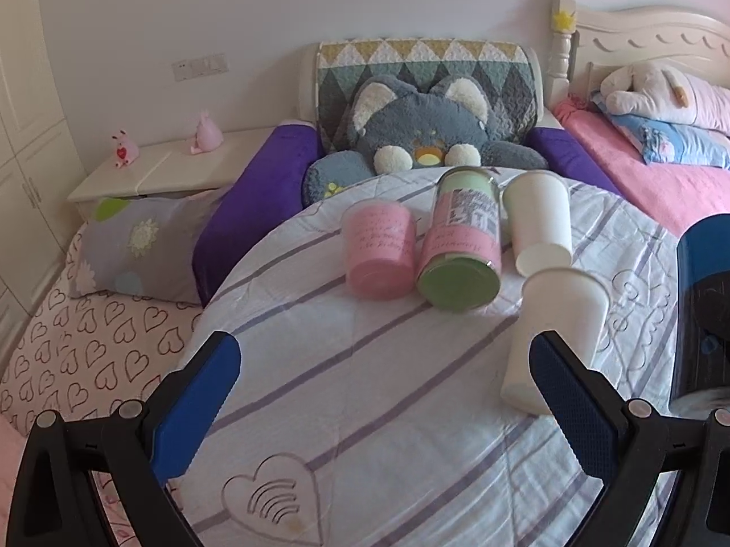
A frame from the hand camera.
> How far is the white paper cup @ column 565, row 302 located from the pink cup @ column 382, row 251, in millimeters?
Roughly 139 millimeters.
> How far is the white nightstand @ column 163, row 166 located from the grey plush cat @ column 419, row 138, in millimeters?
Roughly 936 millimeters.
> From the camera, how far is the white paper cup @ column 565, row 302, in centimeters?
Maybe 20.5 centimeters.
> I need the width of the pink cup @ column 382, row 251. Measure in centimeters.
The pink cup @ column 382, row 251: about 5.9 centimeters.
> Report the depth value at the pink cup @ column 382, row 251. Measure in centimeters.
Roughly 26.8 centimeters.
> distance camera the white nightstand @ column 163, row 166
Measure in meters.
It's roughly 1.103 meters from the lens.
